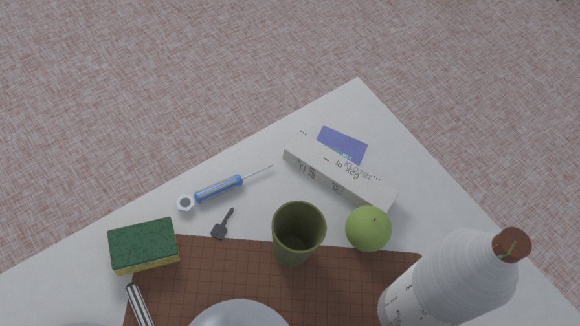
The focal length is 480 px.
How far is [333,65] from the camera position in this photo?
1.76 metres

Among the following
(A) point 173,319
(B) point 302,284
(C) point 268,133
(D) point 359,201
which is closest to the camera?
(A) point 173,319

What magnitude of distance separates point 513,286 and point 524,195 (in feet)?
4.02

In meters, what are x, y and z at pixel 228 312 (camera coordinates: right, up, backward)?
(-0.085, -0.207, -0.671)

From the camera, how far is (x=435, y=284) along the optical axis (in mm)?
511

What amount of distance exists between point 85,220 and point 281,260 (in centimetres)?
89.3

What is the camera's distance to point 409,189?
81.1cm

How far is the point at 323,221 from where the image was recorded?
652 mm

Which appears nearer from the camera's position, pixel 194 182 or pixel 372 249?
pixel 372 249

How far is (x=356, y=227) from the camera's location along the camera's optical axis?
0.71 metres

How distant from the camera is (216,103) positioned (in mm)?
1627

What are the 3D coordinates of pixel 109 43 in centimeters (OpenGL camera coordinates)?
(-63.2, 41.9, -169.7)

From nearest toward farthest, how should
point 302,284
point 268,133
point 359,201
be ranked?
point 302,284 → point 359,201 → point 268,133

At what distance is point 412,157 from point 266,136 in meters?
0.26

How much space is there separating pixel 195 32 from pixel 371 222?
1.29 m

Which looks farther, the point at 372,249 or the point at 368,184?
the point at 368,184

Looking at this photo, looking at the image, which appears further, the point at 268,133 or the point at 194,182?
the point at 268,133

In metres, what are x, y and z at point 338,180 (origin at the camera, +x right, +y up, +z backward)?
(0.077, -0.027, -0.766)

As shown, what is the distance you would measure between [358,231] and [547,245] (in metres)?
1.08

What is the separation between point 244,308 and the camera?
67.4cm

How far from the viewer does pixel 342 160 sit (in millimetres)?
784

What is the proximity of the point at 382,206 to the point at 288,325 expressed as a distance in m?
0.23

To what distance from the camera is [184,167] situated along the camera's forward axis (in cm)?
150.0
